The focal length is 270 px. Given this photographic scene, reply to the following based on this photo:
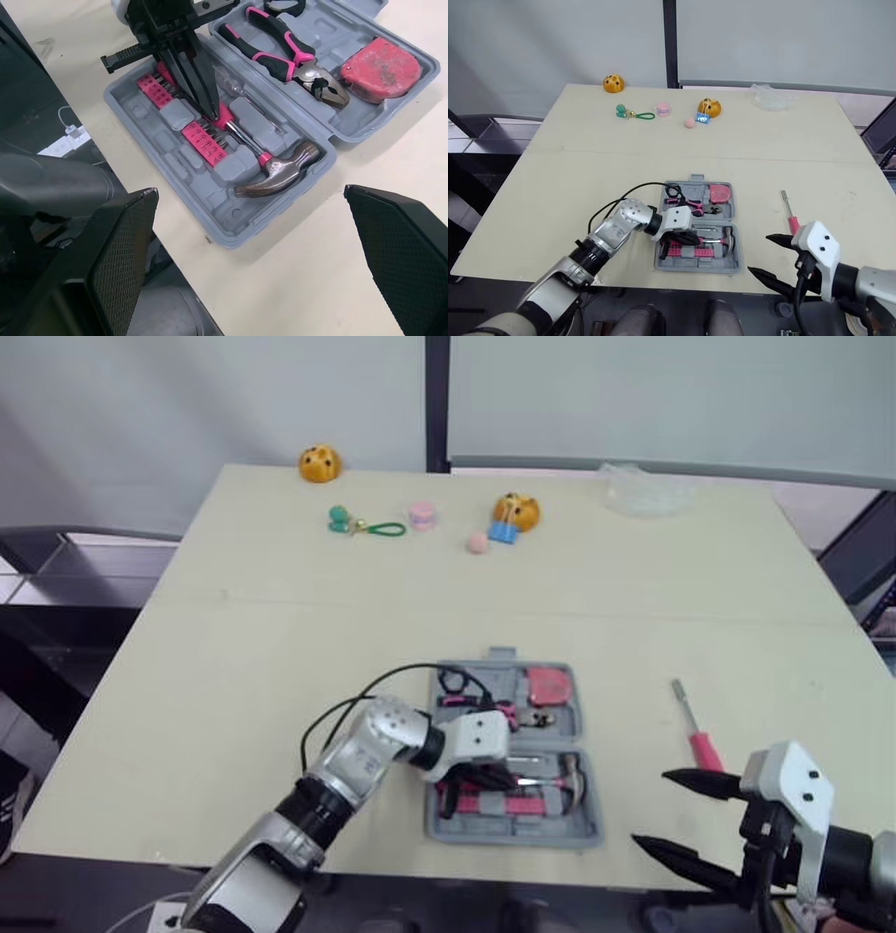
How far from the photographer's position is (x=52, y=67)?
316 millimetres

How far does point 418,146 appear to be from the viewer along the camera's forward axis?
0.229m

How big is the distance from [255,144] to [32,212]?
0.285 m

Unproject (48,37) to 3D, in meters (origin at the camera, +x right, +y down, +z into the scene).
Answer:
(-0.220, -0.163, 0.339)

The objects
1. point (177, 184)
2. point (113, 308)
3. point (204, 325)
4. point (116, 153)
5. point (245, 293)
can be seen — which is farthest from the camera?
point (204, 325)

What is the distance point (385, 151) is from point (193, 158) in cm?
16.2

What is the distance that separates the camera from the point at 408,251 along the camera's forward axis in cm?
6.7

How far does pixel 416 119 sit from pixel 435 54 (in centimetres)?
8.2

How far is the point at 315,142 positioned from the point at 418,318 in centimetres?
17.6

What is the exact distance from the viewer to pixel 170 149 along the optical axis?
24.7 cm

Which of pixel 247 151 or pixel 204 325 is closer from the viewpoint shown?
pixel 247 151

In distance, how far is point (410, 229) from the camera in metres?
0.066

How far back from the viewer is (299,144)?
0.761 ft

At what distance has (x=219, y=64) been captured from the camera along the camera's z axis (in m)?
0.278

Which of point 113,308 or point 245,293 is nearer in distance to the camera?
point 113,308

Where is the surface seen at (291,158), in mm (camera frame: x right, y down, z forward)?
(53, -9, 223)

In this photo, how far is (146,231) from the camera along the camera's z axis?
0.300 feet

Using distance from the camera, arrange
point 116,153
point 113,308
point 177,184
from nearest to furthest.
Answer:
point 113,308 → point 177,184 → point 116,153

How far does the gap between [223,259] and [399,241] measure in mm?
156

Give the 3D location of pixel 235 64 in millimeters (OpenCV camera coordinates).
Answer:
(10, -102, 269)

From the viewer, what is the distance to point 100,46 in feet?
1.054

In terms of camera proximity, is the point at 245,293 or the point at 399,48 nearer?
the point at 245,293

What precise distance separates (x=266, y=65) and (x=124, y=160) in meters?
0.162
